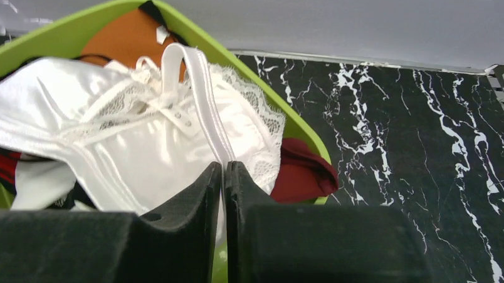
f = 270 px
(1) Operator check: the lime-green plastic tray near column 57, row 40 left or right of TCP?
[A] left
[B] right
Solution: [A]
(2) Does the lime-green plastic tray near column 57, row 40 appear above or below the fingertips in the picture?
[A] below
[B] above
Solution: [B]
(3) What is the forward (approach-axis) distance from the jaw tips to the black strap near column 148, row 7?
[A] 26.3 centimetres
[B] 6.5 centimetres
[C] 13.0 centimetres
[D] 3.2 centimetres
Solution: [A]
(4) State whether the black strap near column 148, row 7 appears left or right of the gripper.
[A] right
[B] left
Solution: [B]
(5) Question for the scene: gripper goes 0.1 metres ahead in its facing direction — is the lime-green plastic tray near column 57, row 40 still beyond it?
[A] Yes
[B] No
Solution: [A]
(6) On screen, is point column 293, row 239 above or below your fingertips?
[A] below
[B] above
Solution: [A]
